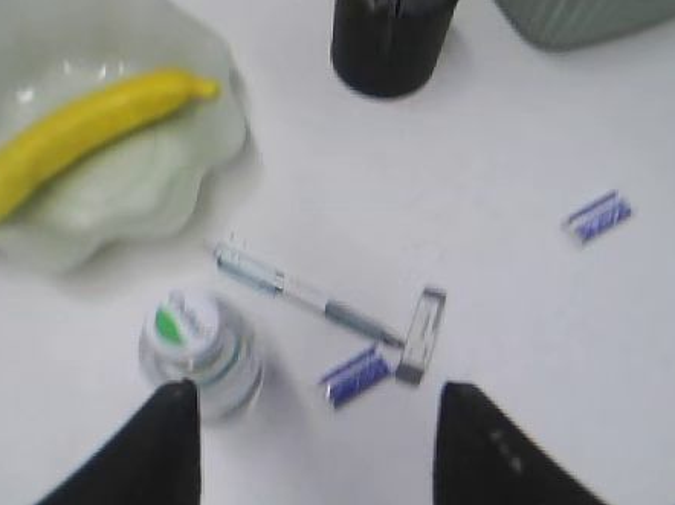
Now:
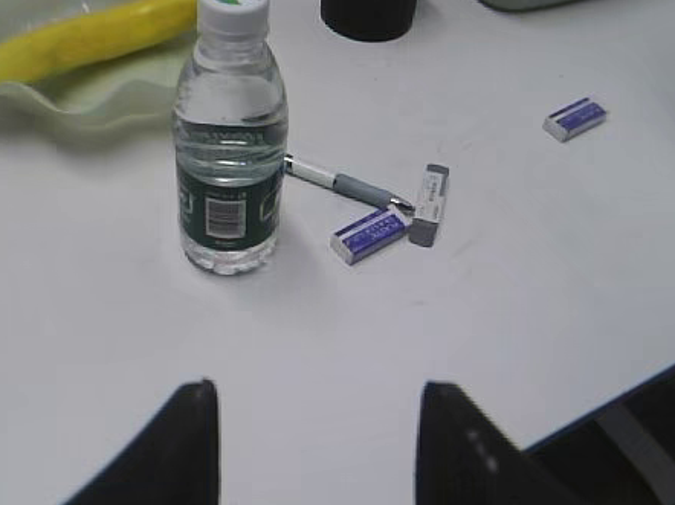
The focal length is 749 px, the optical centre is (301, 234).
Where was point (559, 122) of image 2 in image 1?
[577, 231]
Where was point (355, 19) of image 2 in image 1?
[365, 78]
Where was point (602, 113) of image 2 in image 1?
[627, 215]
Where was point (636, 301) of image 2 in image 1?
[613, 465]
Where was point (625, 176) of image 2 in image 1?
[636, 297]
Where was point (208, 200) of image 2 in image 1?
hidden
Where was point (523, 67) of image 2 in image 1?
[551, 133]
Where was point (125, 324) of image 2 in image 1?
hidden
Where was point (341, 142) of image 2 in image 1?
[337, 252]
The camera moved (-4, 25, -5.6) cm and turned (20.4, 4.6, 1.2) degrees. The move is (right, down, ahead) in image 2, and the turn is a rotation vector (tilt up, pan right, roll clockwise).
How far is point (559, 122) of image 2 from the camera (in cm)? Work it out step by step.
In image 1: (577, 231)
Lens distortion: small
Corrected for the turn = (577, 231) rotated by (-20.4, -4.6, -1.2) degrees = (528, 500)
Parallax in y = 500 - 122 = 378 px
Pixels from centre = 500 - 234 = 266 px
Depth = (focal length * move down - pixels from centre * move ahead) / parallax = (749 * 25 - 266 * (-5.6)) / 378 = (18725 - (-1489.6)) / 378 = 20214.6 / 378 = 53.5 cm
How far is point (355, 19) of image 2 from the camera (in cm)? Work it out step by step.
In image 1: (365, 78)
Lens distortion: small
Corrected for the turn = (365, 78) rotated by (-20.4, -4.6, -1.2) degrees = (303, 347)
Parallax in y = 347 - 19 = 328 px
Pixels from centre = 347 - 234 = 113 px
Depth = (focal length * move down - pixels from centre * move ahead) / parallax = (749 * 25 - 113 * (-5.6)) / 328 = (18725 - (-632.8)) / 328 = 19357.8 / 328 = 59.0 cm
